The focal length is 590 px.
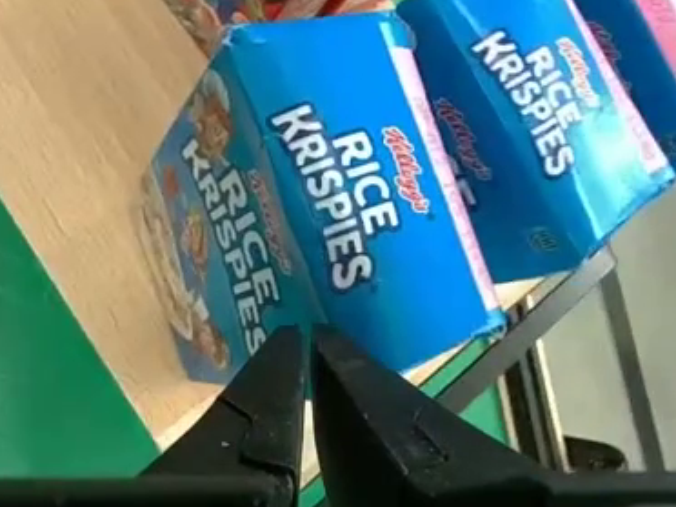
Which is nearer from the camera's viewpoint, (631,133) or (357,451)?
(357,451)

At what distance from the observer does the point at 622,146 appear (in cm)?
14.6

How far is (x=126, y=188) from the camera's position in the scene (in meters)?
0.21

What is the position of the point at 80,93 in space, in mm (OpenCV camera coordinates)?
(-96, -60, 210)

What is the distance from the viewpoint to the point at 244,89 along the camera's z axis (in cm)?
11.2

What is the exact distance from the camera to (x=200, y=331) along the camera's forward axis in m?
0.18

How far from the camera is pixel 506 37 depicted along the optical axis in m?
0.14

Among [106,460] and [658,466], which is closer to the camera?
[106,460]

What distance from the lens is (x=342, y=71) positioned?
116 millimetres

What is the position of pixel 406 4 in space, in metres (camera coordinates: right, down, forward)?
(0.015, -0.057, 0.138)

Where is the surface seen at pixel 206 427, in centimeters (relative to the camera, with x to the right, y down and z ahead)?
(-1.5, 2.0, 6.6)

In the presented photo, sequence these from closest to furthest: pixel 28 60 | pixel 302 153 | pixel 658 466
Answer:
pixel 302 153
pixel 28 60
pixel 658 466

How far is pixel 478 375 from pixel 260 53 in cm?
15.7

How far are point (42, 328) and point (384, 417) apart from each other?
0.993 feet

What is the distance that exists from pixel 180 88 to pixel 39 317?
17.4 centimetres

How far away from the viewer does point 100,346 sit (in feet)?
0.65

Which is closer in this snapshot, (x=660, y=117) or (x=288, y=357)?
(x=288, y=357)

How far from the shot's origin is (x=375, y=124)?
11.5 centimetres

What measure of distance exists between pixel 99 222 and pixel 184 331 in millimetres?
52

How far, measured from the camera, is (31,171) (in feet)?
0.65

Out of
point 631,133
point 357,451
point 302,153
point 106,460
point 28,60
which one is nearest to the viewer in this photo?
point 357,451

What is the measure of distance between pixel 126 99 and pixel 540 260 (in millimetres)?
159

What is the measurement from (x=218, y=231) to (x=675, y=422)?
1899mm
